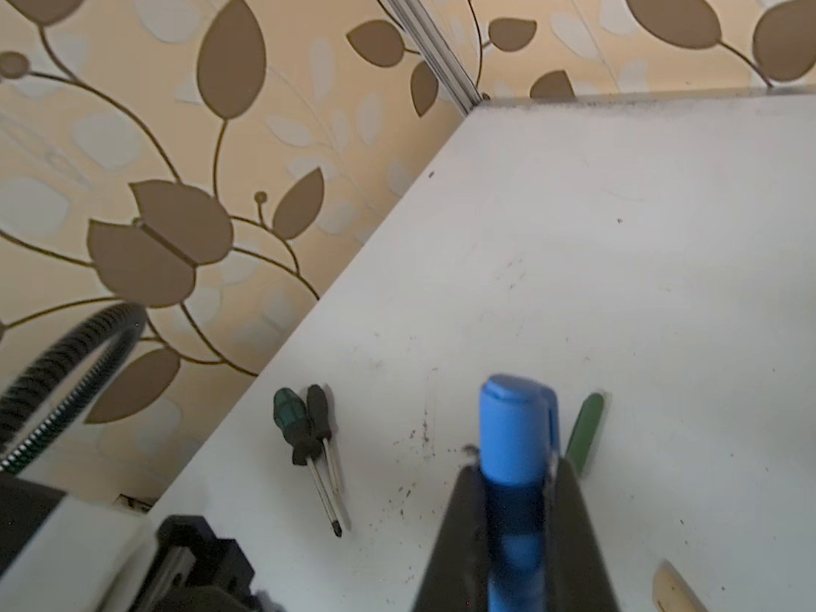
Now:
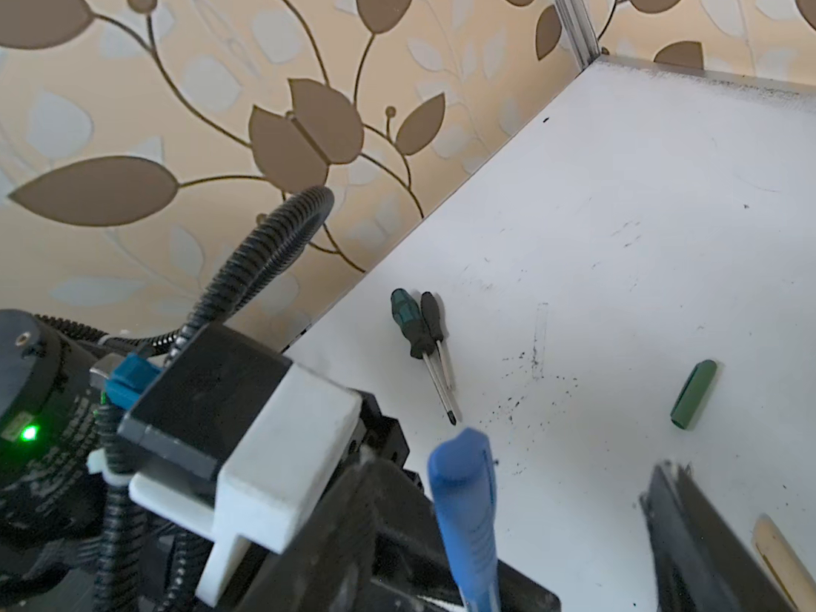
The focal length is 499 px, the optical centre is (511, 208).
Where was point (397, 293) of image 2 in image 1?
[280, 394]
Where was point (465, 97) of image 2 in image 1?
[345, 167]
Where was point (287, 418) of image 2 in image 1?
moved
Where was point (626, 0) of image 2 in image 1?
[489, 43]
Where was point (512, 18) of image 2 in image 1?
[382, 79]
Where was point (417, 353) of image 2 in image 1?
[300, 459]
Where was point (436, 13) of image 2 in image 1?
[296, 88]
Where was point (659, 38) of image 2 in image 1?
[528, 74]
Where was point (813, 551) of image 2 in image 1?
[718, 594]
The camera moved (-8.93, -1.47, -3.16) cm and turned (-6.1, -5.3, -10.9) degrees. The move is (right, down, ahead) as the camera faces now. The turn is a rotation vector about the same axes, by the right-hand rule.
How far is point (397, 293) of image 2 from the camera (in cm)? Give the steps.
Same point in image 1: (280, 394)
Lens distortion: small, but non-square pixels can throw off triangulation
Depth by eye: about 62.8 cm
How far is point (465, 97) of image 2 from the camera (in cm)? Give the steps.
Same point in image 1: (345, 167)
Lens distortion: small
With the camera's turn undone = (345, 167) rotated by (6.1, 5.3, 10.9) degrees = (408, 89)
Disparity in x = 408 - 465 = -57 px
Pixels from centre = 408 - 511 = -103 px
Depth = (focal length * move right - pixels from centre * move ahead) / disparity = (499 * (-8.93) - (-103) * (-3.16)) / (-57) = (-4456.07 - 325.48) / (-57) = -4781.55 / (-57) = 83.9 cm
